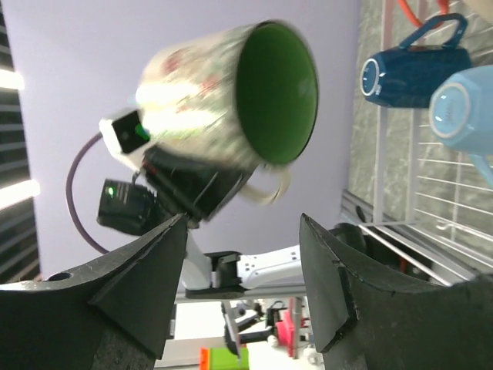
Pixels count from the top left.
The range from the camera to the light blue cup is 0.246 meters.
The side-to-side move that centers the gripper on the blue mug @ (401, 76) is 0.184 meters to the right.
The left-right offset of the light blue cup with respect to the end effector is 0.176 meters to the right.
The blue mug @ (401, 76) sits 0.365 meters from the camera.
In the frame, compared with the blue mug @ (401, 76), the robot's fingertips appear lower.
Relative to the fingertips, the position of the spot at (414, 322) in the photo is lower.
